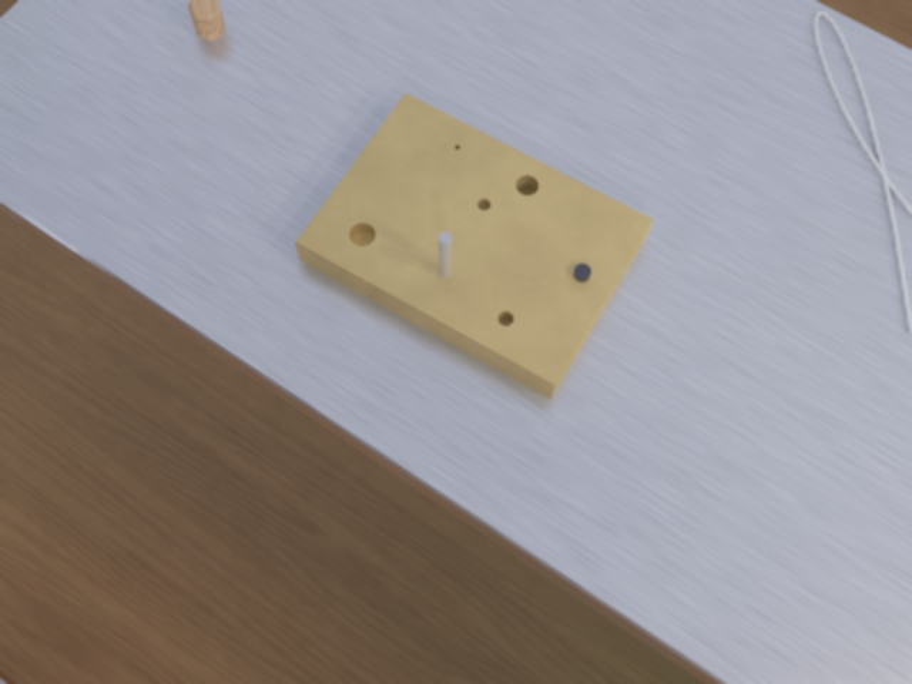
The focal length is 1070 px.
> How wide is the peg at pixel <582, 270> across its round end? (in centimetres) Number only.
1.2
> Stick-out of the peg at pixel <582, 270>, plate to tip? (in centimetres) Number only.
0.6
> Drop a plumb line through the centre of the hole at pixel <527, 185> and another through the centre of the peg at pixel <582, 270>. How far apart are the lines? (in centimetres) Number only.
7.9
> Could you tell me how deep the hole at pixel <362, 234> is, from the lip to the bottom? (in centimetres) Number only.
1.3
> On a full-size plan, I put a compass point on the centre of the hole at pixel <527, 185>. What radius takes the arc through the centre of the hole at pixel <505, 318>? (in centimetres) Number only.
10.5
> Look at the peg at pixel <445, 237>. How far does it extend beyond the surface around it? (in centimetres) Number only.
5.2
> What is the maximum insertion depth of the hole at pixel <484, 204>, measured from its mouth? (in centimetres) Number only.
1.0
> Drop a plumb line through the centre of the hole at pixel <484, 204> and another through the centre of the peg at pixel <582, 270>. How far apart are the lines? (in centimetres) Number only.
8.6
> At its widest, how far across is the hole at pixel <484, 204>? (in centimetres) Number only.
1.0
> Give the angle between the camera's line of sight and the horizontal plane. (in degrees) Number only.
68
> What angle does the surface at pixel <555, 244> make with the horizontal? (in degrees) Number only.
0
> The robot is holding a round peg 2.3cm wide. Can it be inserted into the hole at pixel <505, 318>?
No.
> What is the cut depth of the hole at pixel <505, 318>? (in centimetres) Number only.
1.3
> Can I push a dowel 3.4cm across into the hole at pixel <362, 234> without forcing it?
No.
